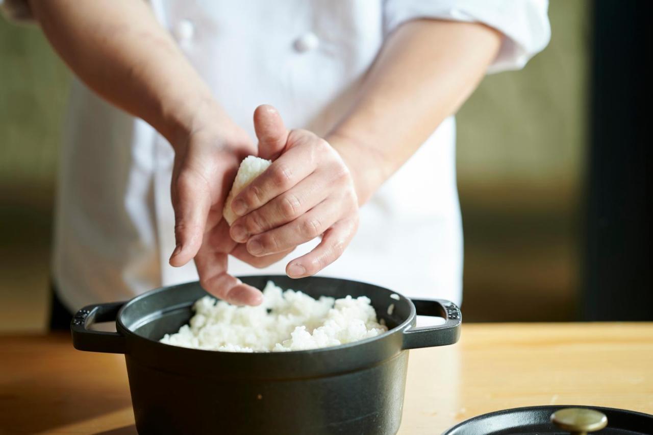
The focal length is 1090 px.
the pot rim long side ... 19 centimetres.
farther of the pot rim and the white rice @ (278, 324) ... The white rice.
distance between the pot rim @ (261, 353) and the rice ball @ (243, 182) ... 18 centimetres.
